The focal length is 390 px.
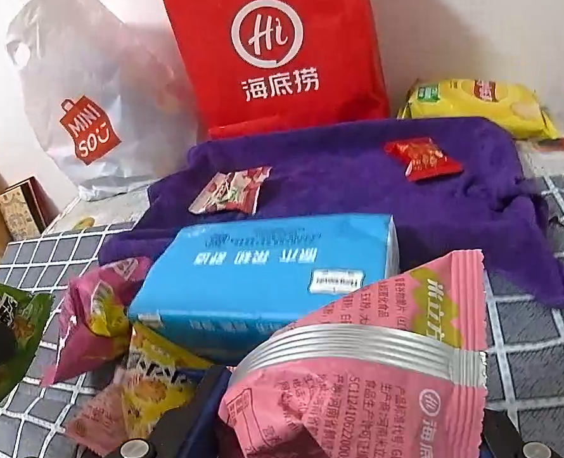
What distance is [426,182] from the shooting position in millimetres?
343

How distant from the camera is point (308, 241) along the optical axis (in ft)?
0.73

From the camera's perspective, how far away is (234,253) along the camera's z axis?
0.23 meters

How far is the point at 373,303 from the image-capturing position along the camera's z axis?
0.289 ft

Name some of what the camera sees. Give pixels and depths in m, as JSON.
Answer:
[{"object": "blue tissue pack", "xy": [265, 274], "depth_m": 0.211}, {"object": "purple towel", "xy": [360, 179], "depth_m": 0.375}, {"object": "crumpled pink snack packet", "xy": [373, 382], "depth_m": 0.073}, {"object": "white plastic bag", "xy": [88, 97], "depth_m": 0.448}, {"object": "red paper bag", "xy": [278, 33], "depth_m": 0.404}]

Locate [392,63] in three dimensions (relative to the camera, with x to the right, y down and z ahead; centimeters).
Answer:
(14.6, -23.5, 49.4)

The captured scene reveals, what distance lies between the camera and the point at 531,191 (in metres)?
0.24

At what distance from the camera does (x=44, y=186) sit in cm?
81.5

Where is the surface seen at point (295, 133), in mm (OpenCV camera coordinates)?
(14, -111, 445)

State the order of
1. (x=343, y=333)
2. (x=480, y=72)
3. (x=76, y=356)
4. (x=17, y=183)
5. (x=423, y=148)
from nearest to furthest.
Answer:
(x=343, y=333)
(x=76, y=356)
(x=423, y=148)
(x=480, y=72)
(x=17, y=183)

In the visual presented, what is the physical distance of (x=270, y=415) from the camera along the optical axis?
2.91 inches

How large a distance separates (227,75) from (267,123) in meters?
0.08

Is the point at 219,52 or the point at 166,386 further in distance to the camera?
the point at 219,52

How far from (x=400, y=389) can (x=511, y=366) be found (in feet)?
0.50

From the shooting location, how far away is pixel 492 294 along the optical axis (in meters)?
0.22

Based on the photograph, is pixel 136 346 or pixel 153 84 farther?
pixel 153 84

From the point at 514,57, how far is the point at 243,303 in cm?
49.6

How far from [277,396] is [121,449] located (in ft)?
0.13
